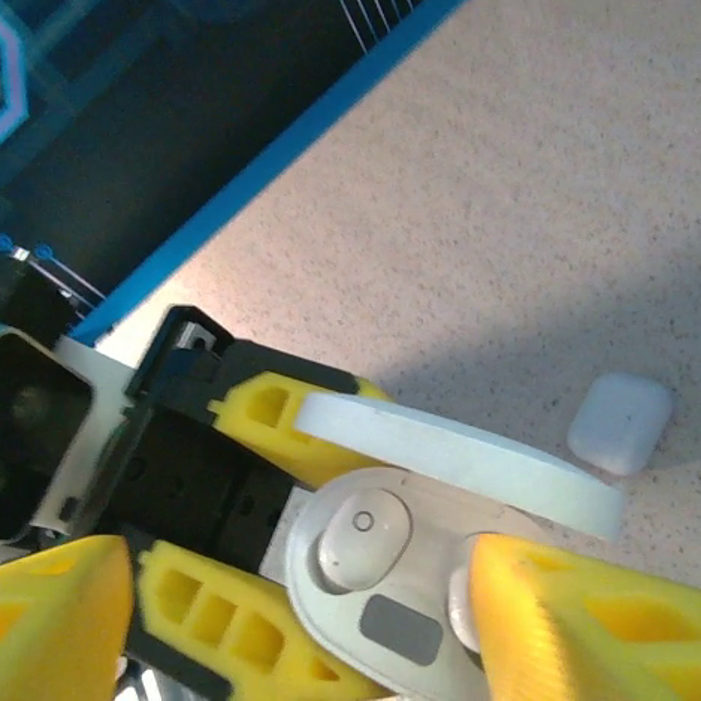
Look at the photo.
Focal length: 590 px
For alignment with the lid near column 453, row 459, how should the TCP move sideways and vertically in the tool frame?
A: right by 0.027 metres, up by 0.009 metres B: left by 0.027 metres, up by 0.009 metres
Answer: A
